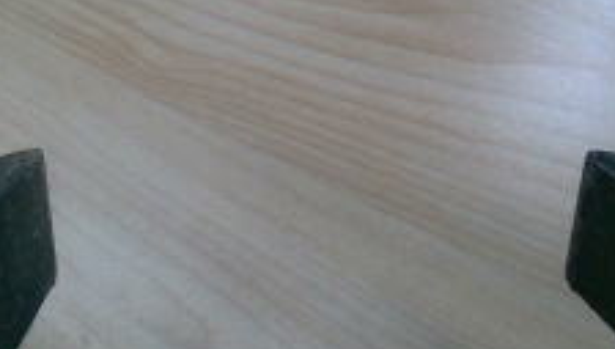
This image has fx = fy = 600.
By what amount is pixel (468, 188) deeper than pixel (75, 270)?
0.9 in
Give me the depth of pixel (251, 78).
6.5 in
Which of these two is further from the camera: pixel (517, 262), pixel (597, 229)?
pixel (517, 262)
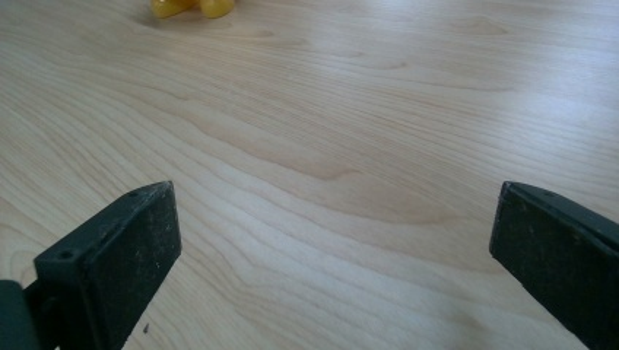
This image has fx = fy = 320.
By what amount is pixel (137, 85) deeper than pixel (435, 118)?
2.8 in
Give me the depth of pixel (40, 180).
7.6 in
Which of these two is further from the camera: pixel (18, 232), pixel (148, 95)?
pixel (148, 95)
